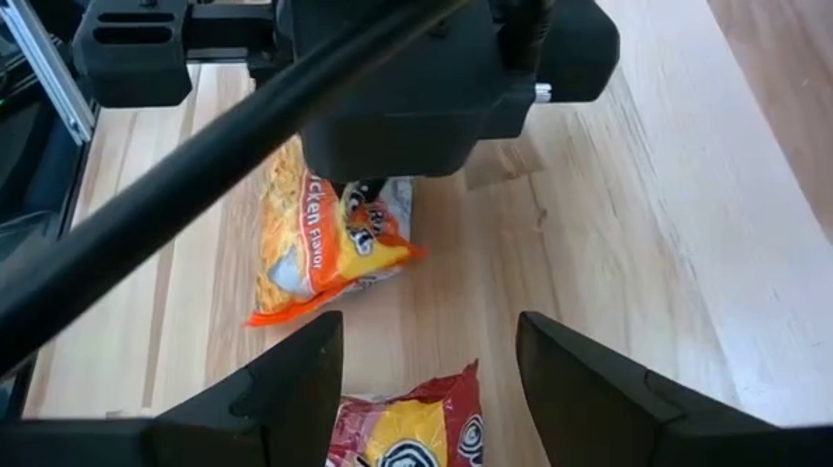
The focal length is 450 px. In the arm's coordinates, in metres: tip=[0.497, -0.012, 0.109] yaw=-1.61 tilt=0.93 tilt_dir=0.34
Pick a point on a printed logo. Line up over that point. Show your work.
Printed logo: at (408, 463)
Spot straight below the gripper: (433, 330)
Offset right in the picture ~ -0.036 m
Offset up in the picture ~ -0.026 m
Picture right, in the arm's axes = (cos(yaw), sin(yaw)) = (cos(-1.61), sin(-1.61)) = (-0.039, -0.999)
Picture up, in the arm's axes = (-sin(yaw), cos(yaw)) = (0.999, -0.039)
Move = offset right * picture right + offset up * picture up = -0.036 * (-0.039, -0.999) + (-0.026) * (0.999, -0.039) = (-0.025, 0.037) m
Goal = tip + move = (0.497, -0.012) + (-0.025, 0.037) = (0.472, 0.025) m
Distance to move = sqrt((-0.025)**2 + 0.037**2) = 0.045 m
Lined up before the move (within 0.02 m)? 0.045 >= 0.02, so no
